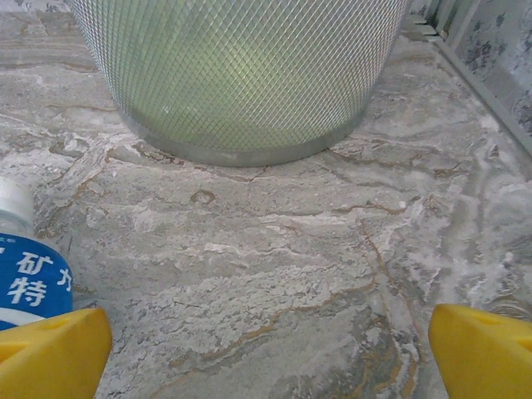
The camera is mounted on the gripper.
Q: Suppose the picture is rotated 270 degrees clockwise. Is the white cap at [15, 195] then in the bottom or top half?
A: bottom
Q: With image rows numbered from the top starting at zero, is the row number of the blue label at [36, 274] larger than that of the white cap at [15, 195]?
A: yes
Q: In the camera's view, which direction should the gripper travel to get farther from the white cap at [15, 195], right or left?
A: right
